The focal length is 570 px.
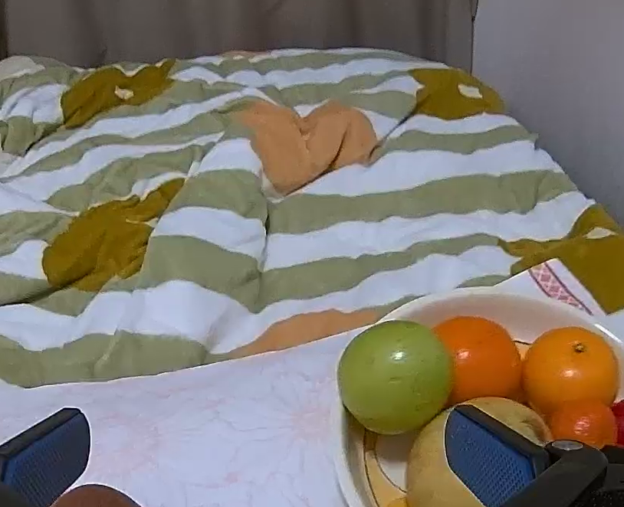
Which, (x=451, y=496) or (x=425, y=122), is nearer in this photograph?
(x=451, y=496)

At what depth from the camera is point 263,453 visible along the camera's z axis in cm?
28.9

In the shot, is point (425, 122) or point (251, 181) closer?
point (251, 181)

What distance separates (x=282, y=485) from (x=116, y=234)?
47.7cm

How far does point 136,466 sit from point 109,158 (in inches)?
25.68

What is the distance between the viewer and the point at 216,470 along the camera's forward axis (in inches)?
10.97

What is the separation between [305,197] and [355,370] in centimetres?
55.0

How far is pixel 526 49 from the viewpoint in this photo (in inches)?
43.04

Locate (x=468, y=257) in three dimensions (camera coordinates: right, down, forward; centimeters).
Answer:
(17.6, 0.4, 62.8)

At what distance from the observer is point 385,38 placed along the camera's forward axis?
1.40m

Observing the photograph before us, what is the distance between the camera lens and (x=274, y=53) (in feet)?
3.93

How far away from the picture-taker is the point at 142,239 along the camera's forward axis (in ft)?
2.15

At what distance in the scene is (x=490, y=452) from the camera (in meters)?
0.12

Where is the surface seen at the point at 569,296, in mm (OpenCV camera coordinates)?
(189, 29, 389)

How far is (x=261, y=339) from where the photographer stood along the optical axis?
57.6cm

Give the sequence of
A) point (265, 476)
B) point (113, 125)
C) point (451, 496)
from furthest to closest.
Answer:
point (113, 125) → point (265, 476) → point (451, 496)

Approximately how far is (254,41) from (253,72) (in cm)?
25.2

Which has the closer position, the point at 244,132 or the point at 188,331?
the point at 188,331

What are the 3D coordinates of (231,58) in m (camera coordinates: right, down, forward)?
(-0.163, -0.411, 1.149)

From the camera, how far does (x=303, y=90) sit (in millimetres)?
1044

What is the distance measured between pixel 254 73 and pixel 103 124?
318 millimetres

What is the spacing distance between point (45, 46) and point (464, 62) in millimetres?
994

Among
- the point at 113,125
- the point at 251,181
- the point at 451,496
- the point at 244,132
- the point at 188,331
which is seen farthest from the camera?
the point at 113,125
